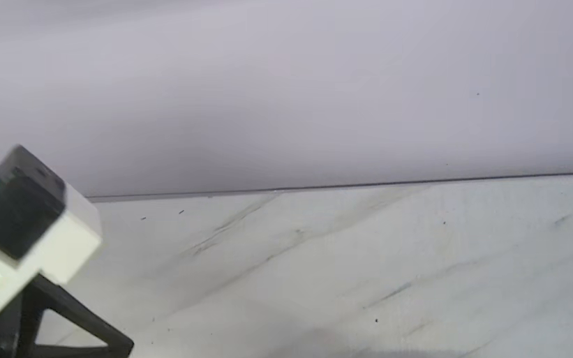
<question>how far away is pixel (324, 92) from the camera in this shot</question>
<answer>Its depth is about 0.457 meters.</answer>
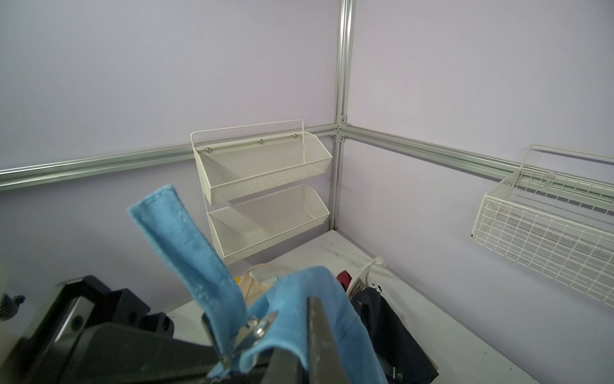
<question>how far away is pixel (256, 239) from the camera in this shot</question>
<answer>Its depth is about 0.653 meters.</answer>
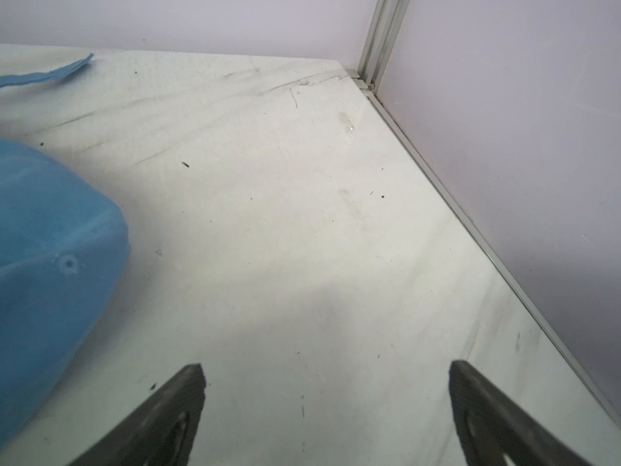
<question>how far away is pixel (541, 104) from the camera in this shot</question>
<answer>Its depth is about 0.231 meters.</answer>
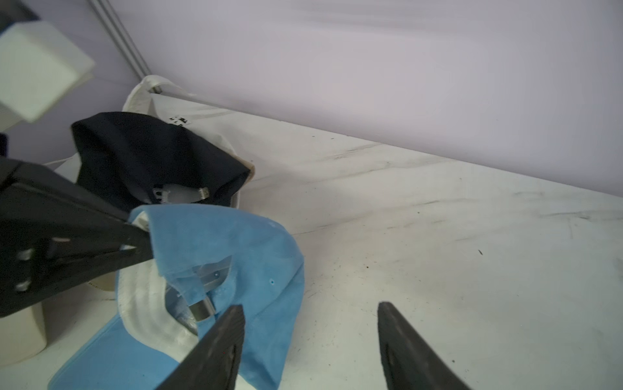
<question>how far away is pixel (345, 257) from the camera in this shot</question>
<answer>Its depth is about 0.344 meters.</answer>
